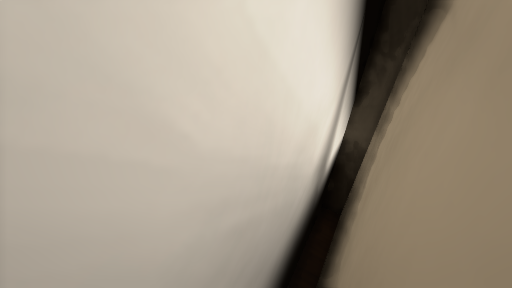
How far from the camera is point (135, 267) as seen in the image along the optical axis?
0.509 ft

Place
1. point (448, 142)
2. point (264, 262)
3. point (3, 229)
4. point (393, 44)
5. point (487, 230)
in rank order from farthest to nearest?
point (393, 44), point (264, 262), point (448, 142), point (487, 230), point (3, 229)

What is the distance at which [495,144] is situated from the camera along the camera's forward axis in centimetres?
12.3

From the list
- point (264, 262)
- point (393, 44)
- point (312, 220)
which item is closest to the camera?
point (264, 262)

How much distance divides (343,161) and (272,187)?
4.608 feet

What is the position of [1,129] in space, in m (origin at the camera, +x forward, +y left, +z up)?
(0.076, 0.086, 0.005)

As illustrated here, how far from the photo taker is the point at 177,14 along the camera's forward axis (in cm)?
12.0

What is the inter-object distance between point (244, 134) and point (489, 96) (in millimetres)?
188

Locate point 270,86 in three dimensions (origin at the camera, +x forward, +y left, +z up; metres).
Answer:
(0.252, -0.016, 0.064)

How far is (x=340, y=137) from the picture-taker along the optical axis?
1357 mm

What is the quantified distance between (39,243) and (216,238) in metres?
0.179

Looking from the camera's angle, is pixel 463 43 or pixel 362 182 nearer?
pixel 463 43

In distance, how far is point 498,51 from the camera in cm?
16.0

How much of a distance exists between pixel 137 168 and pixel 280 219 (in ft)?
1.548

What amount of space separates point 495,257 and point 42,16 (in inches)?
7.69

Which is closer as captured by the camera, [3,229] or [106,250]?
[3,229]

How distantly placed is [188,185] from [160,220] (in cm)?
3.1

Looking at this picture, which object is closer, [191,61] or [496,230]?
[496,230]

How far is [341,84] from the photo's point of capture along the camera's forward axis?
27.84 inches

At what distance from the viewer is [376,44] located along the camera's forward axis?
1168 mm

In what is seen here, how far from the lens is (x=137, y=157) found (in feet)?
0.418

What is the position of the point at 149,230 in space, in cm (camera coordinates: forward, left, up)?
(15.5, 7.3, -6.0)

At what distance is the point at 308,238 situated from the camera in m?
1.791
